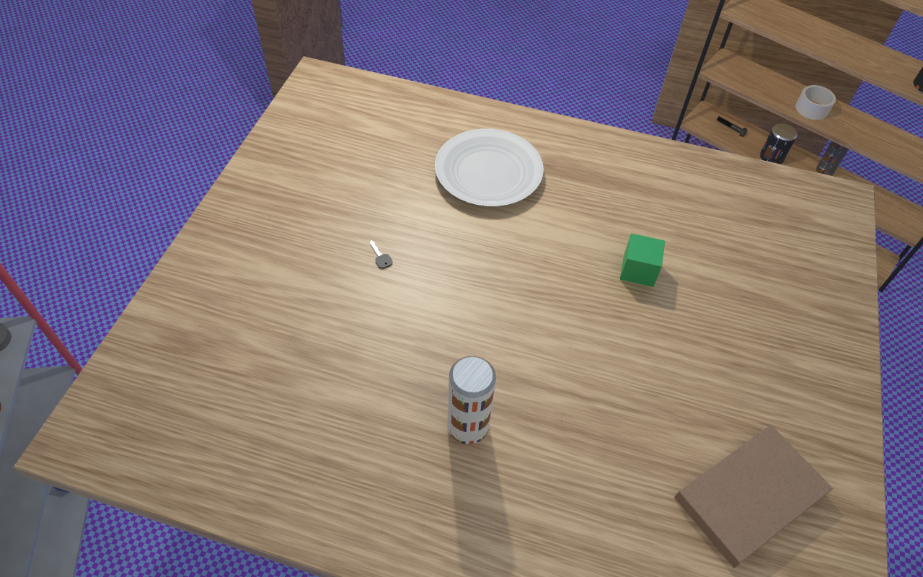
- The plate at (489, 167) vs the box at (752, 495): is the first one nearer the camera? (yes/no)
- No
- Find the real distance, not the image one, between the plate at (489, 167) and the block at (642, 260). Measure in millimeters. A rough figure will do.
- Approximately 308 millimetres.
- Which is the more faraway one, the block at (642, 260) or the can at (470, 399)?
- The more distant is the block.
- Let me check the distance from the can at (470, 399) to the box at (752, 495). Measure in millimeters. A rough figure will do.
- That's roughly 359 millimetres.
- Say how far the spot at pixel (753, 65) is from the spot at pixel (462, 405). Measure in millimeters. A rough figure will do.
- Looks like 1823 millimetres.
- Give me the depth of the spot at pixel (454, 414). Measure in millimeters. A rough figure will do.
- The depth is 863 millimetres.
